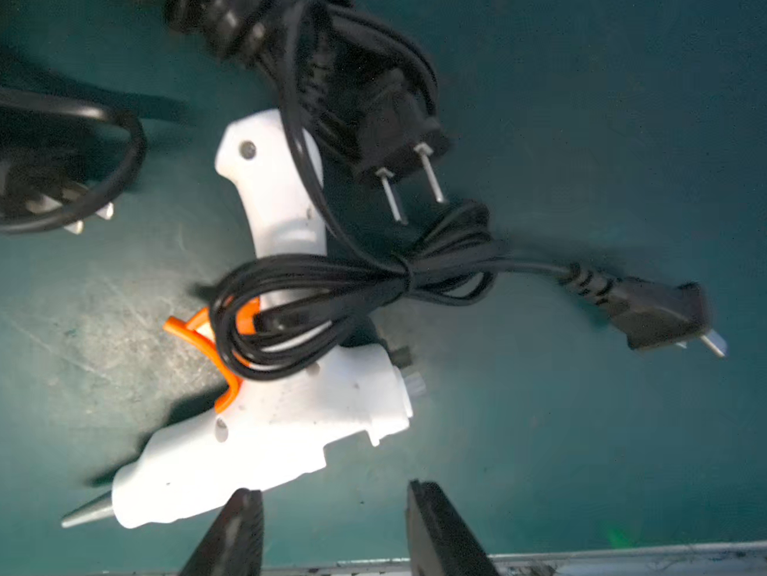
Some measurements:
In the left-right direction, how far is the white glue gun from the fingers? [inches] Left: 1.1in
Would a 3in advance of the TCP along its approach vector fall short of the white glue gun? No
